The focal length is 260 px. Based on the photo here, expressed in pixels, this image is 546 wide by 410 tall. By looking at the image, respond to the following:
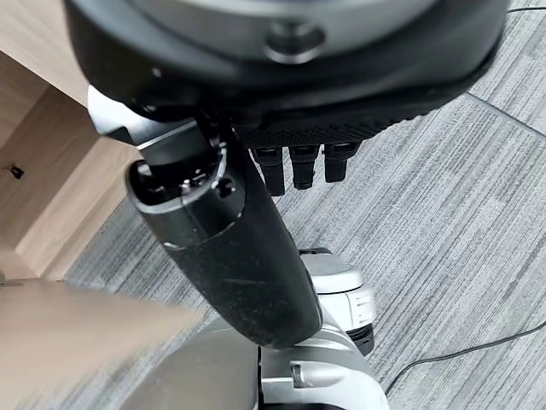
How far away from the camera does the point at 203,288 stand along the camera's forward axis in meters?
0.094

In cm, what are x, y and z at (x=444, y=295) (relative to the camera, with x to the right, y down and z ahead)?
(39.1, 18.7, 58.8)

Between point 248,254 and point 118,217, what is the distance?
688 millimetres

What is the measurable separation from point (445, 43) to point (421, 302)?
2.163ft

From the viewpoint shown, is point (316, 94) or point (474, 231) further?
point (474, 231)

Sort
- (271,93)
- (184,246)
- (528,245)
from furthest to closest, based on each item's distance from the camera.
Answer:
(528,245)
(184,246)
(271,93)

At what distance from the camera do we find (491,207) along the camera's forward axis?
0.605m

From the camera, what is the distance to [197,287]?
96 millimetres

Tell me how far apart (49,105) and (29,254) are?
0.354 meters

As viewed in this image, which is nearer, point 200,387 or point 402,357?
point 200,387

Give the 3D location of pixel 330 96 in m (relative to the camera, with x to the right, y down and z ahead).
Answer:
(0.014, -0.029, 0.064)

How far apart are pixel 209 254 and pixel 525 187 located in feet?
2.658

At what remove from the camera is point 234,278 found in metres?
0.092

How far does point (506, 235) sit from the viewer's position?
0.592 meters

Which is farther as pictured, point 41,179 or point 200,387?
point 41,179

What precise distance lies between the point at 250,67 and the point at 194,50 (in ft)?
0.038

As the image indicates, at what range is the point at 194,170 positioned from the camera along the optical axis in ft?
0.247

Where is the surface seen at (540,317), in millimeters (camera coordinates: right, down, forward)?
(591, 228, 557)

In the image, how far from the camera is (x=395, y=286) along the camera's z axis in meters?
0.600

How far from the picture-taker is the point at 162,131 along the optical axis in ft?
0.230

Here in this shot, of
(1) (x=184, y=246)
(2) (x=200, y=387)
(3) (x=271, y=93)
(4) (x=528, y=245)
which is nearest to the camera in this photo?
(3) (x=271, y=93)

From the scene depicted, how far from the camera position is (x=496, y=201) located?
606 mm

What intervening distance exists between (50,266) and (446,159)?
974mm
